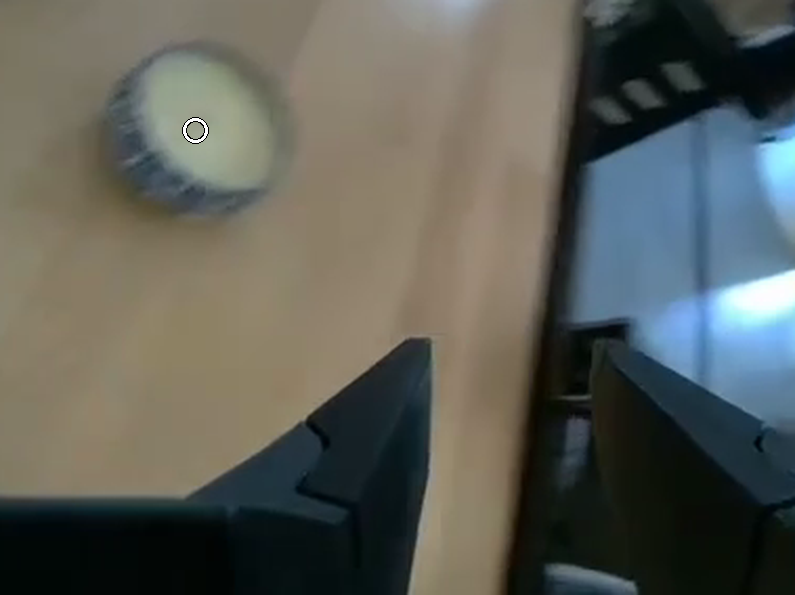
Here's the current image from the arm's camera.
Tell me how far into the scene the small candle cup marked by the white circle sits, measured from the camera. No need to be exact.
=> 24 cm.
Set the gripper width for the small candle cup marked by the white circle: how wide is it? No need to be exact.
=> 6 cm.
